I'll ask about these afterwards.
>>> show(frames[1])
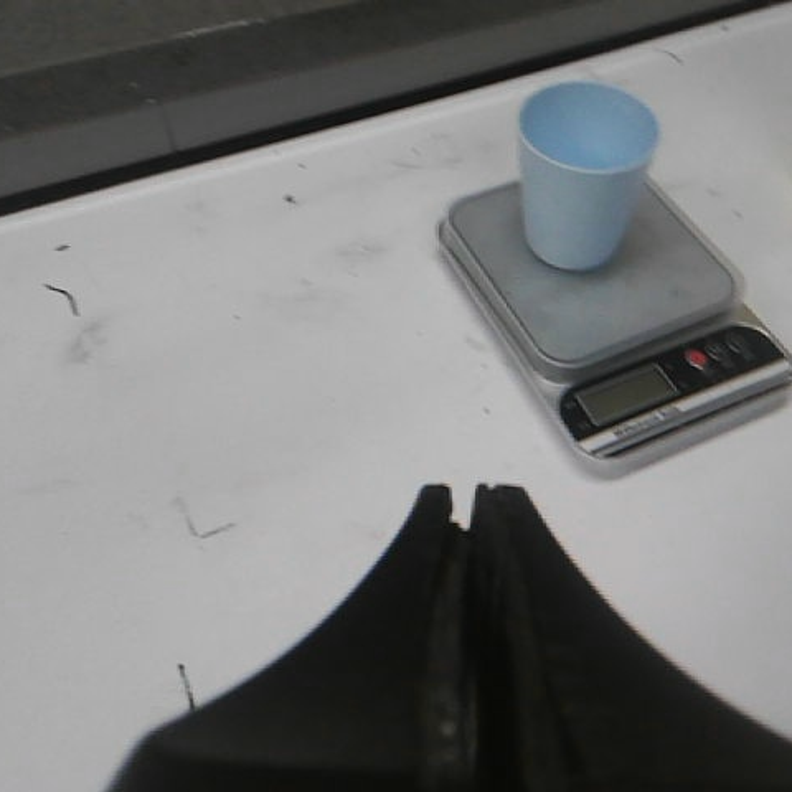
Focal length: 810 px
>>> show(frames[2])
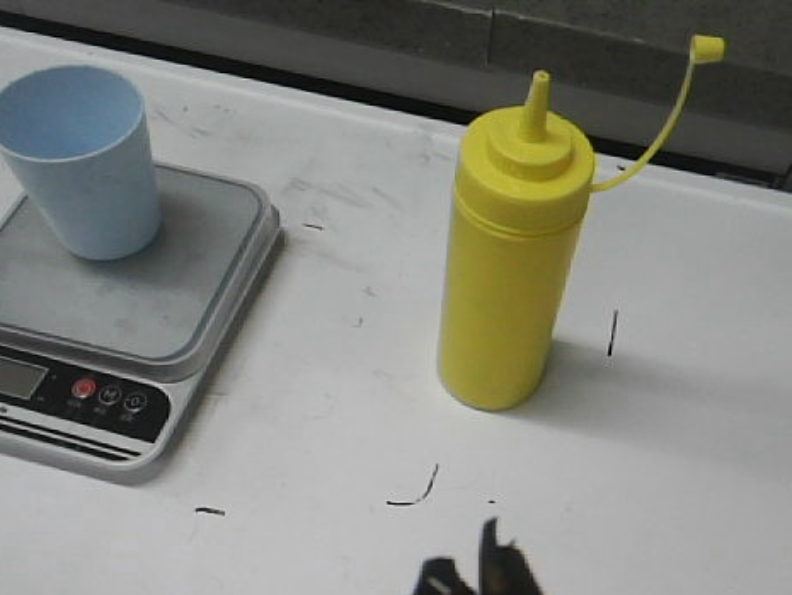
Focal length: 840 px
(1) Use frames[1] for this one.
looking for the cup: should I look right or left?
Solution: Right.
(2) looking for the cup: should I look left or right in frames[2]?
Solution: Left.
